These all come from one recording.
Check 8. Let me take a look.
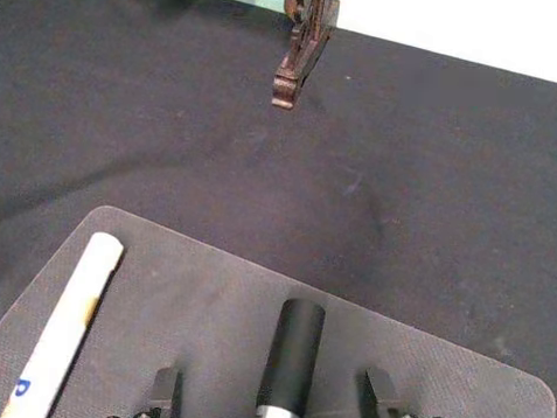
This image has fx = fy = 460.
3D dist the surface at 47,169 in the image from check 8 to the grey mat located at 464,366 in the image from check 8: 0.230 m
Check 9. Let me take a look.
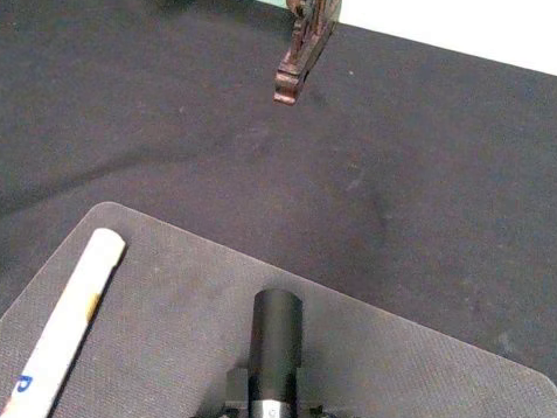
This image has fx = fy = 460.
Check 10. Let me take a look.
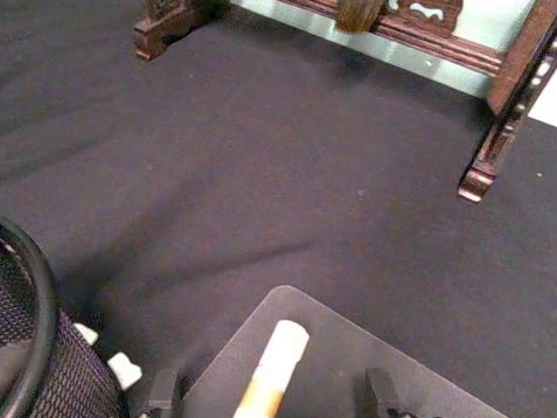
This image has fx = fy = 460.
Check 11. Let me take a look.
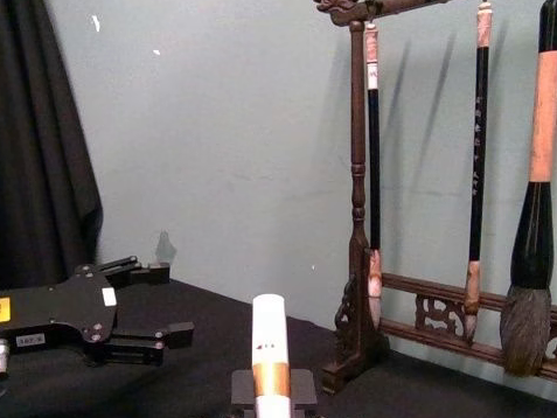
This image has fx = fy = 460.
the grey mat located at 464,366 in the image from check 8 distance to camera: 0.196 m
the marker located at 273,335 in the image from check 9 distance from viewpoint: 0.160 m
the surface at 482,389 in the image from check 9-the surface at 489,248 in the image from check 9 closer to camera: the surface at 482,389 in the image from check 9
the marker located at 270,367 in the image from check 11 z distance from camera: 0.154 m
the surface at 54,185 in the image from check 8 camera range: 0.240 m
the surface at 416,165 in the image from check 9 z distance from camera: 0.261 m
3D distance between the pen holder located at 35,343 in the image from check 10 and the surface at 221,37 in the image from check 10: 0.317 m
